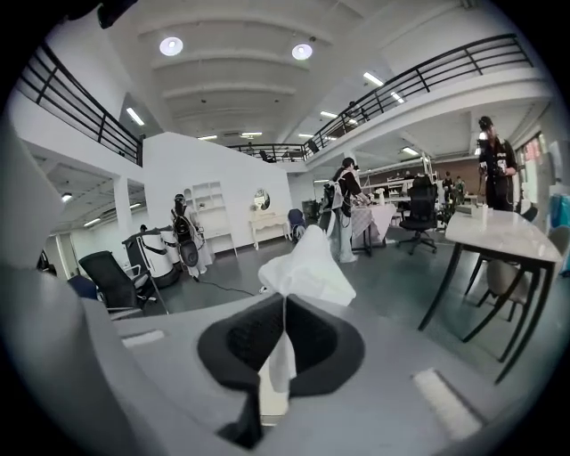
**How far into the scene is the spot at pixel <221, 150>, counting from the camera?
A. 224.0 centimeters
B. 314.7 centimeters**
B.

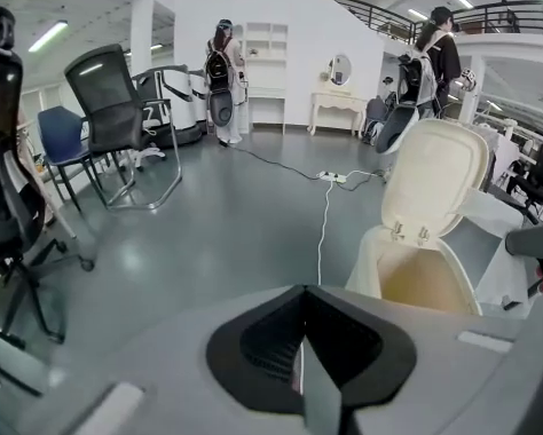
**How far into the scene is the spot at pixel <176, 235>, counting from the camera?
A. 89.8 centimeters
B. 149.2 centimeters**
A.

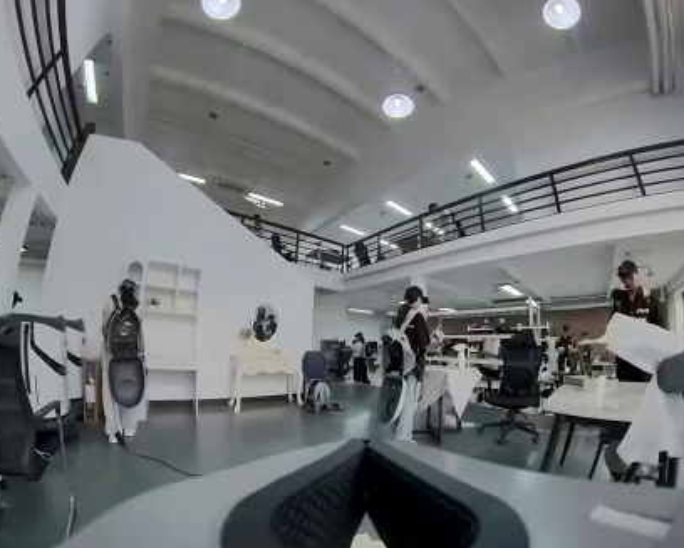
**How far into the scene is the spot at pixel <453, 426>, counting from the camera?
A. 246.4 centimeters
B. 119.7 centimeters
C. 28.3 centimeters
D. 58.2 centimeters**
A.

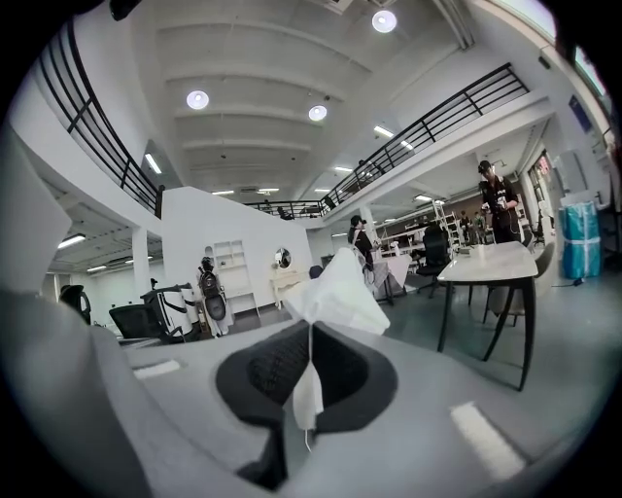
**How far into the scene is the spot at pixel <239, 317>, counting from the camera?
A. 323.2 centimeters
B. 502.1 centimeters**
A.

